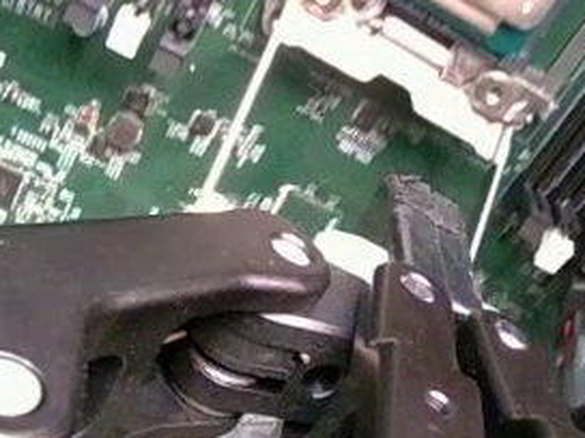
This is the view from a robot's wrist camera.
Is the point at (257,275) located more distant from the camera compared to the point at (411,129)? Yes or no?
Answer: no
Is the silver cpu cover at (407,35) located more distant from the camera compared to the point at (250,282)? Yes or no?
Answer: yes
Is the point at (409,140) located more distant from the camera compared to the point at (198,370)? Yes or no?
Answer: yes
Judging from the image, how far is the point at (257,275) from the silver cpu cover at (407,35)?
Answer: 10.8 centimeters
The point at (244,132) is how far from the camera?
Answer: 21.8 centimeters
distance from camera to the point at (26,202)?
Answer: 23.1 centimeters
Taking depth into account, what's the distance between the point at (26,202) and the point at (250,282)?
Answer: 14.2 centimeters
